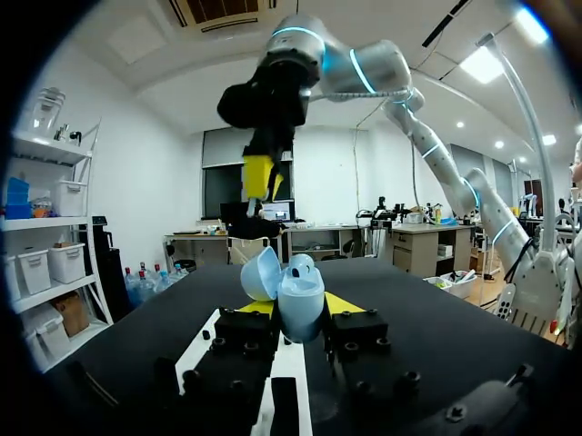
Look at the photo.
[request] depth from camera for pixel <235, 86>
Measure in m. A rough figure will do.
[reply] 0.19 m
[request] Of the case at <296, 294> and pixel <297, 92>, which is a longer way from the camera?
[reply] pixel <297, 92>
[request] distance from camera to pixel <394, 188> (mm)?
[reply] 2738 mm
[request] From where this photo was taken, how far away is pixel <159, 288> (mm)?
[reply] 1246 mm
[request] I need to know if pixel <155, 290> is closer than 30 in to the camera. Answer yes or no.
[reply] no
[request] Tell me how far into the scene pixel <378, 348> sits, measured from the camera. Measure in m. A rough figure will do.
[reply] 0.06 m
